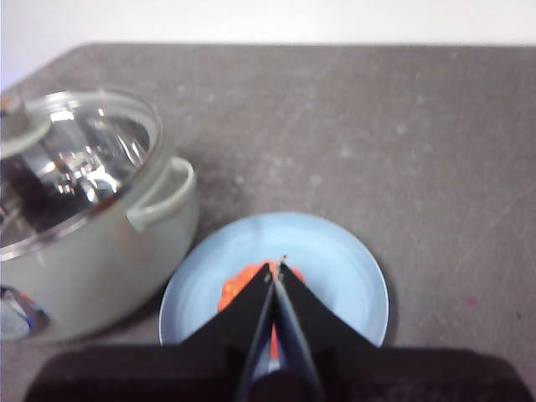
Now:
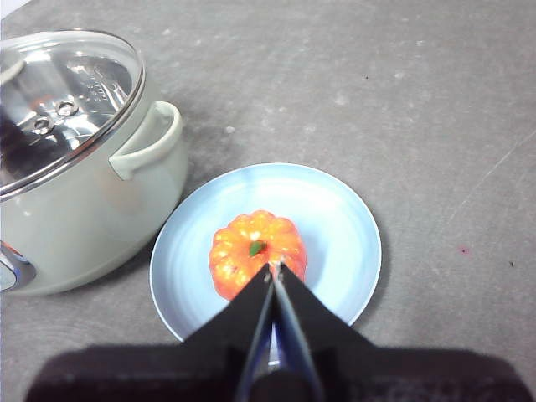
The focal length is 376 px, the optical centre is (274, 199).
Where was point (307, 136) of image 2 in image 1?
[314, 187]
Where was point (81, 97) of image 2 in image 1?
[100, 150]
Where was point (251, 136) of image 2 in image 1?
[260, 186]
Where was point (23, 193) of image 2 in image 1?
[45, 247]
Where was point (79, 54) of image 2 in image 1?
[101, 113]
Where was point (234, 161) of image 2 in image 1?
[243, 209]
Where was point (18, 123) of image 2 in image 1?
[39, 175]
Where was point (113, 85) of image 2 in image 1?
[131, 140]
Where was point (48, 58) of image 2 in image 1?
[71, 117]
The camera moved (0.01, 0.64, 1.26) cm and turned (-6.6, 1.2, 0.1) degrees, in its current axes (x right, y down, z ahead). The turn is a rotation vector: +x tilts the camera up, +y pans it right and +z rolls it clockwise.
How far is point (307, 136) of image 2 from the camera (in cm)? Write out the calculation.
In image 1: (314, 187)
Lens distortion: small
With the camera's turn undone = (314, 187) rotated by (6.6, -1.2, -0.1) degrees = (306, 143)
Parallax in y = 143 - 136 = 7 px, too small to triangulate
Depth by eye ≈ 44.4 cm
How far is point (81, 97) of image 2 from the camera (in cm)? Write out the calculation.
In image 1: (100, 150)
Lens distortion: small
With the camera's turn undone = (100, 150) rotated by (6.6, -1.2, -0.1) degrees = (86, 105)
Parallax in y = 105 - 97 = 8 px, too small to triangulate
Depth by eye ≈ 41.7 cm
